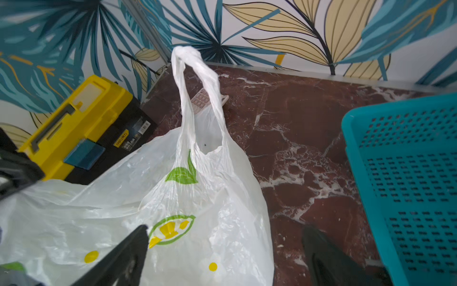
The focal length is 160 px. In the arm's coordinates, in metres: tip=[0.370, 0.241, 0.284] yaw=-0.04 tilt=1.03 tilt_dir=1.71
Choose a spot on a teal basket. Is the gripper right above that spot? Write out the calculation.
Teal basket: pixel (400, 136)
Spot straight below the gripper: (264, 241)
Gap right in the picture ≈ 0.262 m
Gap up in the picture ≈ 0.154 m
Picture right, in the arm's axes = (cos(yaw), sin(yaw)) = (cos(-0.04), sin(-0.04)) = (0.999, -0.040)
Picture up, in the arm's axes = (-sin(yaw), cos(yaw)) = (0.040, 0.999)
Move = gap right × picture right + gap up × picture up = 0.262 × (0.999, -0.040) + 0.154 × (0.040, 0.999) = (0.268, 0.143) m
Goal = tip + move = (0.370, 0.241) + (0.268, 0.143) = (0.638, 0.384) m
Length of the move = √(0.268² + 0.143²) = 0.304 m
Lined up (within 0.02 m)? 0.304 ≥ 0.02, so no
